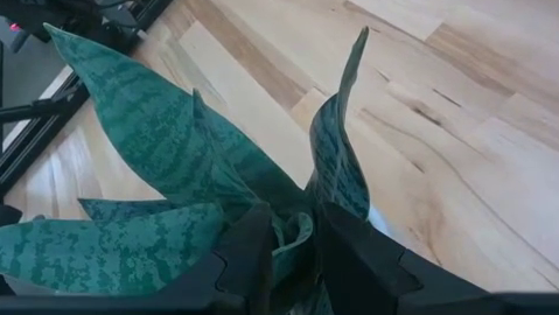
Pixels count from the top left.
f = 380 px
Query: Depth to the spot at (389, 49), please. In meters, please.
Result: 0.359
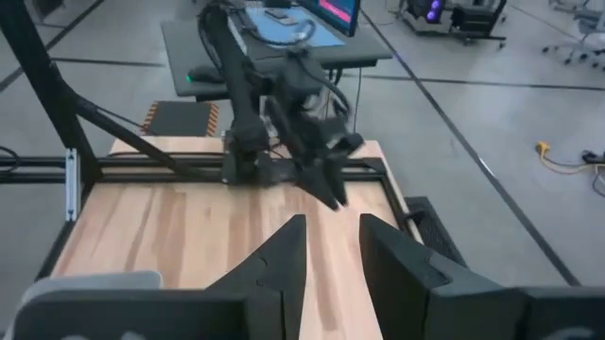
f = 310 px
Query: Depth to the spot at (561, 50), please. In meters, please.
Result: 4.653
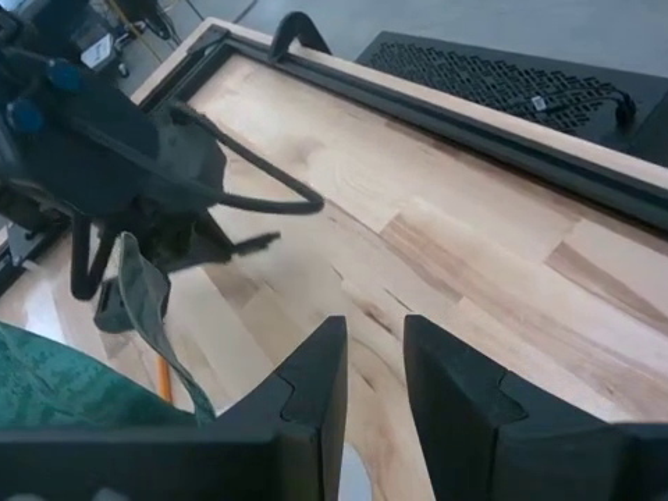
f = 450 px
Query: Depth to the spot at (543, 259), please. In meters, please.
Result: 0.292
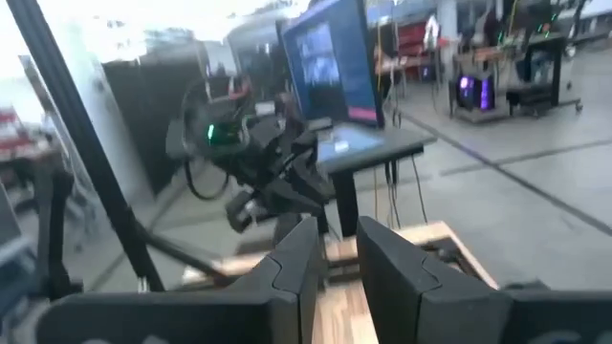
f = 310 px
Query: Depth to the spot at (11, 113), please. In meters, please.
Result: 2.952
